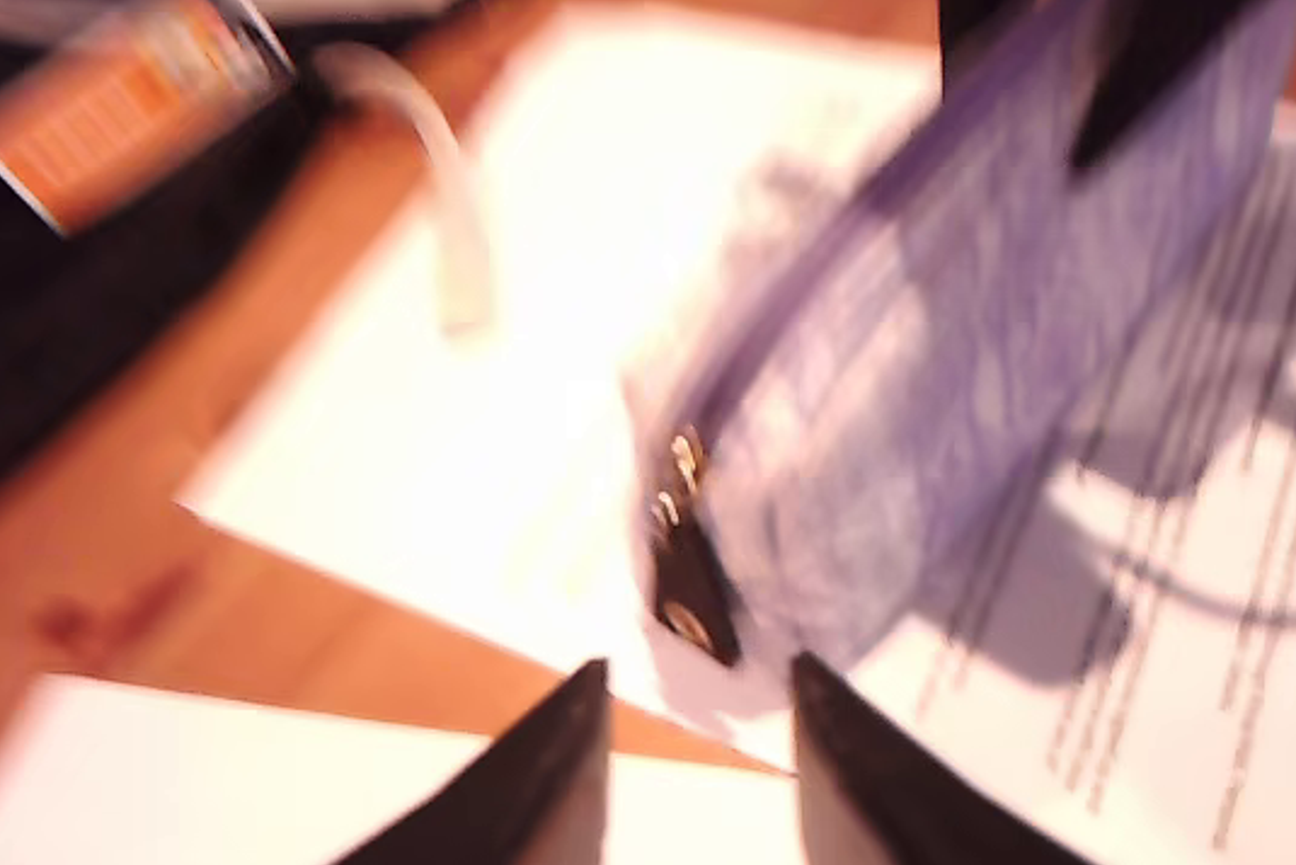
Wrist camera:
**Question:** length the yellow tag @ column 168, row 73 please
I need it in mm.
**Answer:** about 100 mm

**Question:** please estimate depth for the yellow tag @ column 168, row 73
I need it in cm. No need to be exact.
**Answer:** about 38 cm

